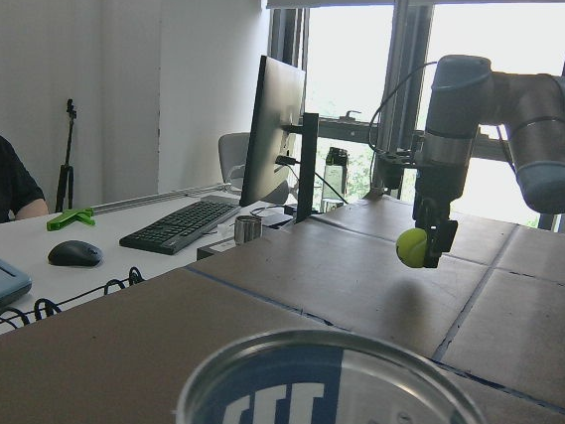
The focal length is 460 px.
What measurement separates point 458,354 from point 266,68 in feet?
2.16

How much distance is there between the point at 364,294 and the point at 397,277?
10.3cm

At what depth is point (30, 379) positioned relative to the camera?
0.44 metres

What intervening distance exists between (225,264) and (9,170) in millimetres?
1090

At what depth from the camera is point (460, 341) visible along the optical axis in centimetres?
57.9

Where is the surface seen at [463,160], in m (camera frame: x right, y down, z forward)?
(0.264, -0.076, 0.676)

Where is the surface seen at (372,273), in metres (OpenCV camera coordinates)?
(0.153, 0.104, 0.781)

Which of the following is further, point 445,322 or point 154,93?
point 154,93

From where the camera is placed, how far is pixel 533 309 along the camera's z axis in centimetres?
68.9

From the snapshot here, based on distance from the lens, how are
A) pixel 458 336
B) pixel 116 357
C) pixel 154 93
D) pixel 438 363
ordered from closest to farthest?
pixel 116 357, pixel 438 363, pixel 458 336, pixel 154 93

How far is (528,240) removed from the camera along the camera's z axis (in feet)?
3.43

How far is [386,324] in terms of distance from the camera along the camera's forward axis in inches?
23.96

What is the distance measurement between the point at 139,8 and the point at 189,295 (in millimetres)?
1928

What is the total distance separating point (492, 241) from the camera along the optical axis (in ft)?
3.36

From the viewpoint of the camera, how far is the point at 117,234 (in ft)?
3.82

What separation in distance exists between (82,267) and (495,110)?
32.07 inches

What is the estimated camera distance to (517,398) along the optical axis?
473 millimetres

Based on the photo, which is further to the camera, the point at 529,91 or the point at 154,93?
the point at 154,93

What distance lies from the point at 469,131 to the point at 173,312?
47.9cm

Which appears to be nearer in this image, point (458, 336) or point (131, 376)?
point (131, 376)

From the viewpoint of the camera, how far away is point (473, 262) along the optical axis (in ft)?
2.87

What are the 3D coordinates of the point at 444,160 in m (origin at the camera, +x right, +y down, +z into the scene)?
(0.236, -0.076, 0.676)

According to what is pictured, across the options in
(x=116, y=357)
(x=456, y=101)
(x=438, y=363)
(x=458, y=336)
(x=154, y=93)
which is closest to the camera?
(x=116, y=357)
